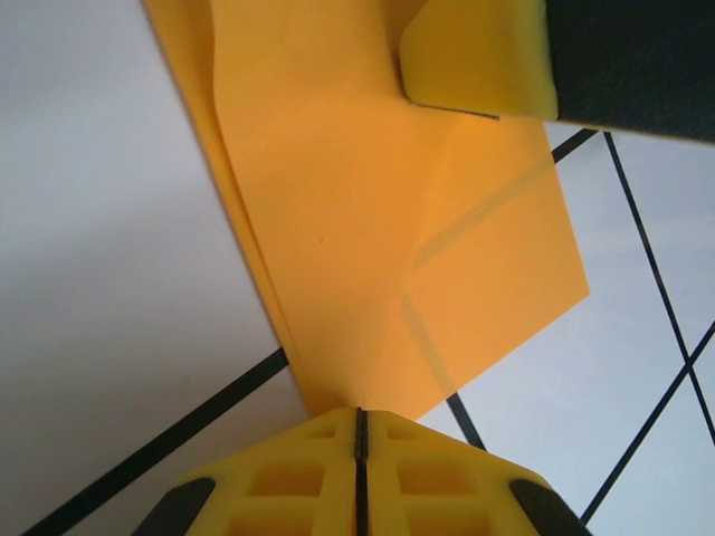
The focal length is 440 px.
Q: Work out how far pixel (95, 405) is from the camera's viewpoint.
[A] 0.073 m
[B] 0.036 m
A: A
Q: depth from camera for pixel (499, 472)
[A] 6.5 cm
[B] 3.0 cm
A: A
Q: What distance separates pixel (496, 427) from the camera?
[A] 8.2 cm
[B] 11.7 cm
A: B
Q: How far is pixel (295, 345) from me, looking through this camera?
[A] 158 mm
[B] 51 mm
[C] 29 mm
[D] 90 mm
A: D
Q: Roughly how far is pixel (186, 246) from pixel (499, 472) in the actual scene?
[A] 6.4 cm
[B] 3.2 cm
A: A
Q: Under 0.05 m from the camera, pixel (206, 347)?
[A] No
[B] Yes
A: A
